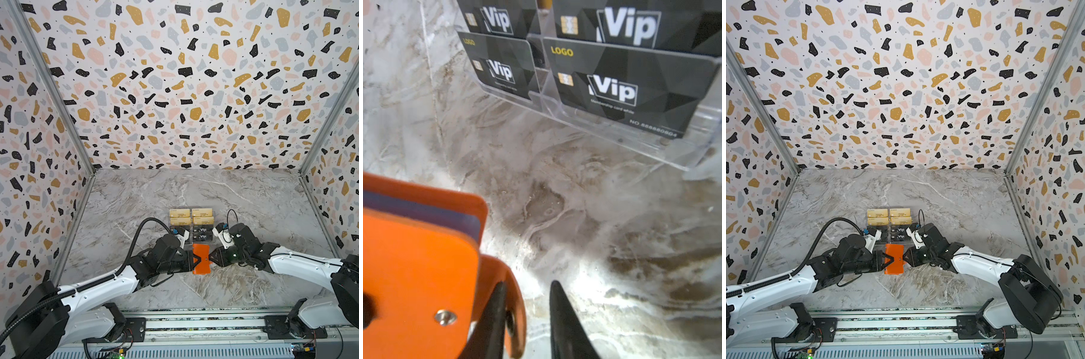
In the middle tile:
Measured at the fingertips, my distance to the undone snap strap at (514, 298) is 1.0 centimetres.
